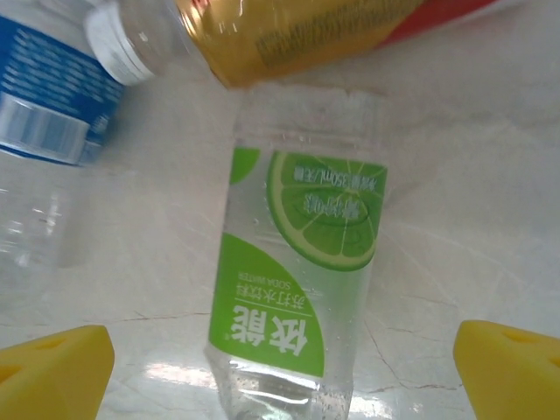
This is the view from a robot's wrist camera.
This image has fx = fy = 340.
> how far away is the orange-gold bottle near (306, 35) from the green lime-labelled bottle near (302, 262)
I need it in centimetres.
8.0 cm
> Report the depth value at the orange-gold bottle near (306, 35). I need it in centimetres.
12.1 cm
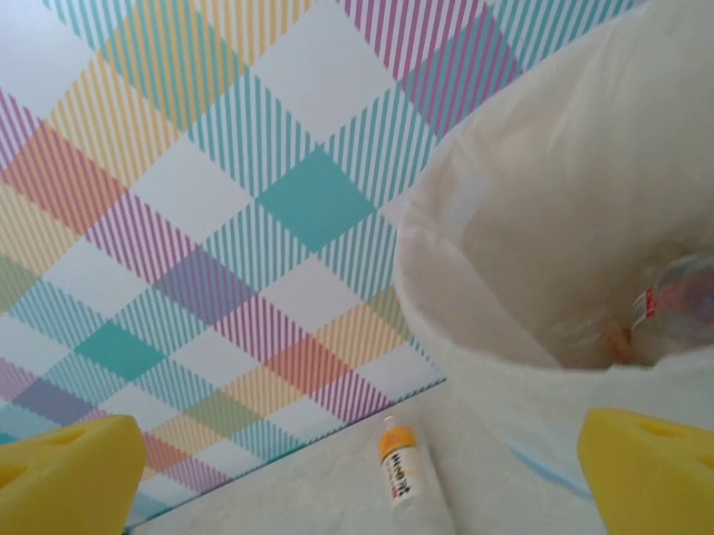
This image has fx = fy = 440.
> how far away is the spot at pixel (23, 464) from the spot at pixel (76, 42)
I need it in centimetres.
39.1 cm
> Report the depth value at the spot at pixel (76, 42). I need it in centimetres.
35.0 cm
